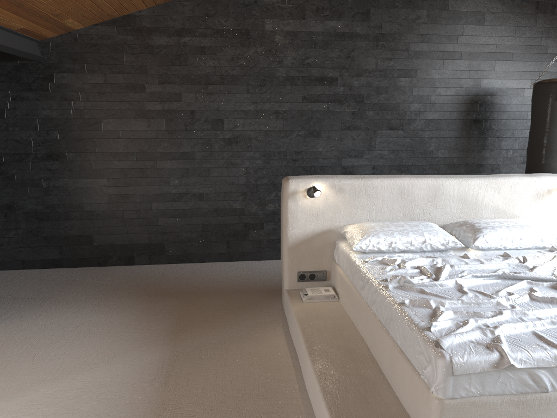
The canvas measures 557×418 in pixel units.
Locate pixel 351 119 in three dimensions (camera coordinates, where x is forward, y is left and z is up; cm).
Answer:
(523, -79, 96)

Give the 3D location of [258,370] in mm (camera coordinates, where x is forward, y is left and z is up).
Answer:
(3099, 128, -1046)

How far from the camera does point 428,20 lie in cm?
513

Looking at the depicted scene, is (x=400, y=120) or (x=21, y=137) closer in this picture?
(x=21, y=137)

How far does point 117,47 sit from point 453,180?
3417 millimetres

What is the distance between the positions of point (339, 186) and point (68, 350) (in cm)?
232

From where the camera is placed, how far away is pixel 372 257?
3.28 m

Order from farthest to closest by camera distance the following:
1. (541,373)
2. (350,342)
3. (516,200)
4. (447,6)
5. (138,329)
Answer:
(447,6), (516,200), (138,329), (350,342), (541,373)

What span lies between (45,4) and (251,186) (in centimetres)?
252

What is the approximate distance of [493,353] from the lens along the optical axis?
6.73ft

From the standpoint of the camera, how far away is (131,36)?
4.76m

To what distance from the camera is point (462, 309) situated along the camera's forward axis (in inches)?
98.7

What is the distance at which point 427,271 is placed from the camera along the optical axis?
3054 millimetres

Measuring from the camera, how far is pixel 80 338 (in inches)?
139

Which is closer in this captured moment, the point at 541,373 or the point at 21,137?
the point at 541,373

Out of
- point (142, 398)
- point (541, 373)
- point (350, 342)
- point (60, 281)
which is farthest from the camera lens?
point (60, 281)

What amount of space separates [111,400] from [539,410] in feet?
7.26

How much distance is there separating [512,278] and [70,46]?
14.3 ft

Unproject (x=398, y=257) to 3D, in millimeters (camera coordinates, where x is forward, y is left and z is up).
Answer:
(3373, -843, -344)

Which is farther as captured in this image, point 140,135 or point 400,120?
point 400,120

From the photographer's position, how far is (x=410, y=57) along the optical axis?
17.0 ft

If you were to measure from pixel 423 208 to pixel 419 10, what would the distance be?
2.40m

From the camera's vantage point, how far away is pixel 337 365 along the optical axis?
276cm
